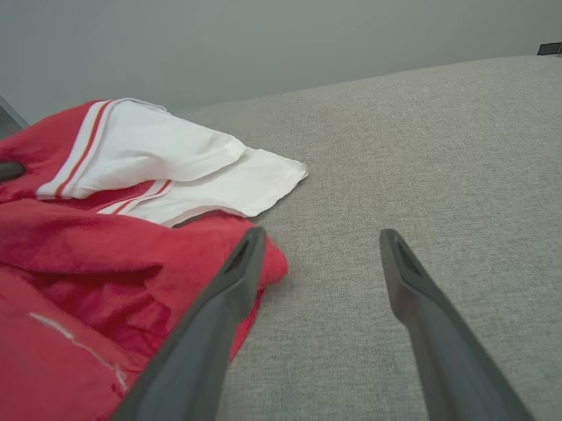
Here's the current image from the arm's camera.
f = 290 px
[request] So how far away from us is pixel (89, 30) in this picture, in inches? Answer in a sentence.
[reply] Pixel (89, 30) appears at a camera distance of 22.2 in.
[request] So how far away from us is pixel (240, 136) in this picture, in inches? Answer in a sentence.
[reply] Pixel (240, 136) appears at a camera distance of 12.3 in.
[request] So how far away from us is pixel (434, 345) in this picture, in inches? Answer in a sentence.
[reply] Pixel (434, 345) appears at a camera distance of 2.5 in.
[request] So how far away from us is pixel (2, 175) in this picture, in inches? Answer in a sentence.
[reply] Pixel (2, 175) appears at a camera distance of 8.5 in.
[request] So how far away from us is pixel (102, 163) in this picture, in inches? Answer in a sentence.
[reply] Pixel (102, 163) appears at a camera distance of 9.2 in.
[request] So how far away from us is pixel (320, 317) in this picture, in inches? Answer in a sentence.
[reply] Pixel (320, 317) appears at a camera distance of 6.4 in.
